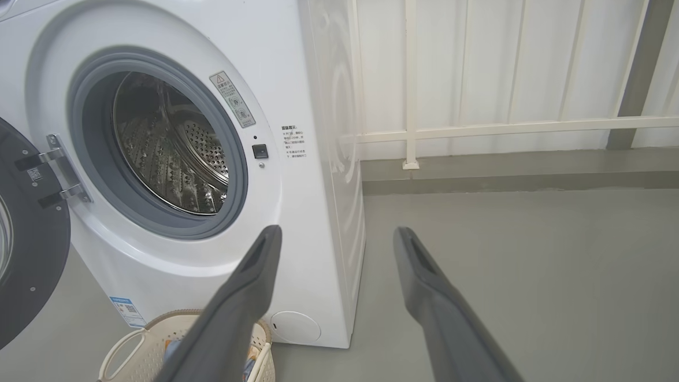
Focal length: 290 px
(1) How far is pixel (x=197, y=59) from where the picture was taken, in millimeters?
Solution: Close to 369 mm.
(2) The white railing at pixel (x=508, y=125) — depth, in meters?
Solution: The white railing at pixel (x=508, y=125) sits about 1.135 m away.
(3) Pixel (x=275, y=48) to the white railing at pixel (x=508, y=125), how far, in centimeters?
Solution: ~109.4 cm
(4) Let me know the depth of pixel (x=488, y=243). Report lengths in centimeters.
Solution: Around 88.1 cm.
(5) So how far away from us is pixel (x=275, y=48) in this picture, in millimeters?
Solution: About 335 mm from the camera.
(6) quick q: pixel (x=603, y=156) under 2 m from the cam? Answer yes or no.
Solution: yes
